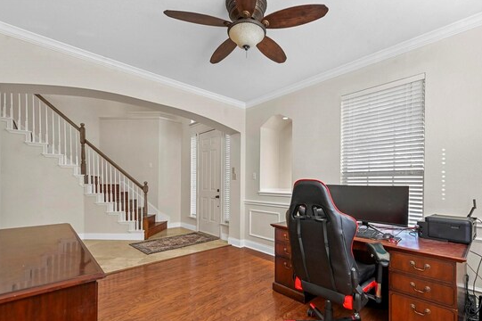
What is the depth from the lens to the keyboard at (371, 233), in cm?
211.0
